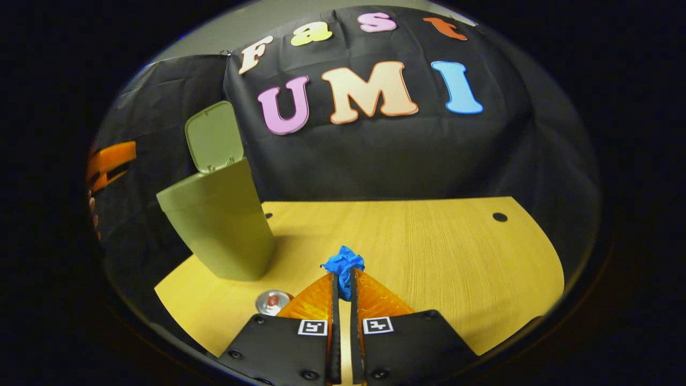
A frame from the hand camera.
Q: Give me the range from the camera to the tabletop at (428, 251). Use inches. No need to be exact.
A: Roughly 13 in.
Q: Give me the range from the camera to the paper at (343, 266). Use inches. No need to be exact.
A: Roughly 6 in.
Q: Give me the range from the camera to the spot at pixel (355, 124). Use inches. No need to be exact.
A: Roughly 24 in.
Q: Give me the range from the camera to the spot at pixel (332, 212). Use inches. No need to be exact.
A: Roughly 24 in.
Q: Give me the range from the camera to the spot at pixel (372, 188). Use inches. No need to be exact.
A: Roughly 28 in.
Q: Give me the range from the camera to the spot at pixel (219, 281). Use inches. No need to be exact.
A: Roughly 14 in.
